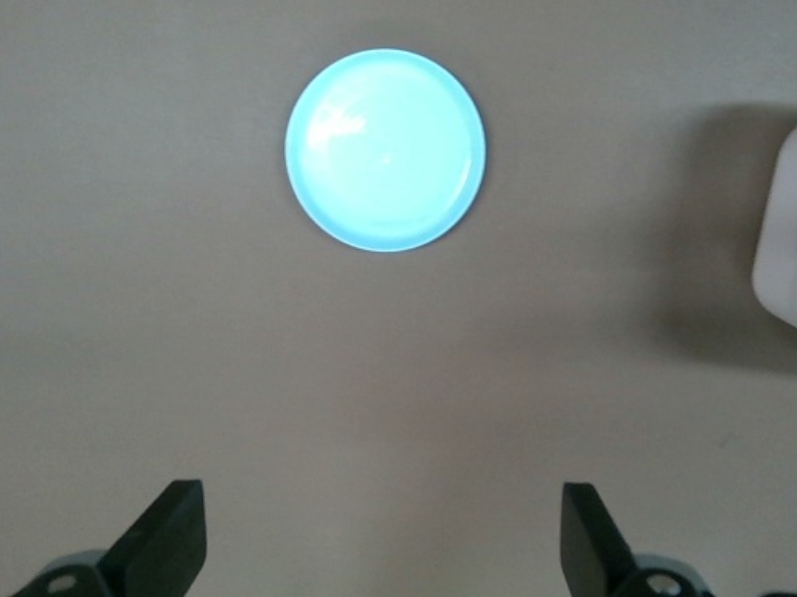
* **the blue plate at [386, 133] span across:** 0.188 metres
